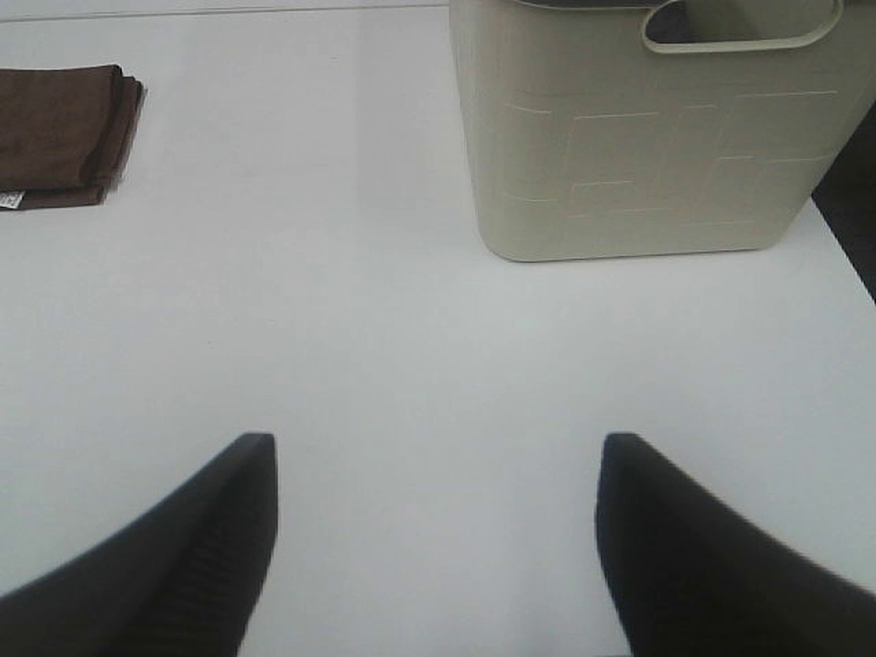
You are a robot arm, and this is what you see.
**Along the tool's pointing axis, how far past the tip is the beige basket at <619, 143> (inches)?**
11 inches

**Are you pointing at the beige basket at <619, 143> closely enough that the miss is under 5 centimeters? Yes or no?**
No

